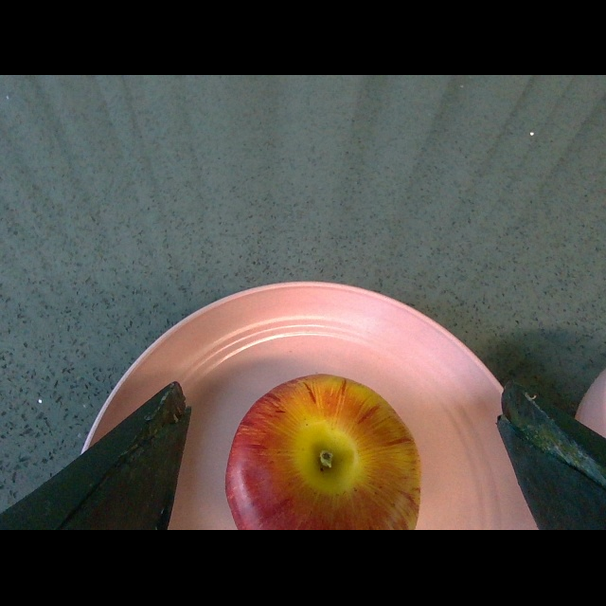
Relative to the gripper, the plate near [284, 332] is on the left.
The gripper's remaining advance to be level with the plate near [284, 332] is 10.0 cm.
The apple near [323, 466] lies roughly 3.4 cm from the fingertips.
